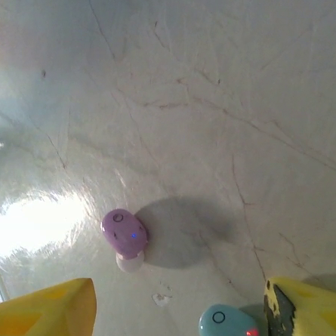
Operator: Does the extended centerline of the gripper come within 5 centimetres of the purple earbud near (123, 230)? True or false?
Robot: True
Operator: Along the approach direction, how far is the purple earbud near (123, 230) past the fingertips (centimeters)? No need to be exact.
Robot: 3 centimetres
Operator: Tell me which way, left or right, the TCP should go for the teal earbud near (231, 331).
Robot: Right
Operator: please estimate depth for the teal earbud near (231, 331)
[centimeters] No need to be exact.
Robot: 9 centimetres
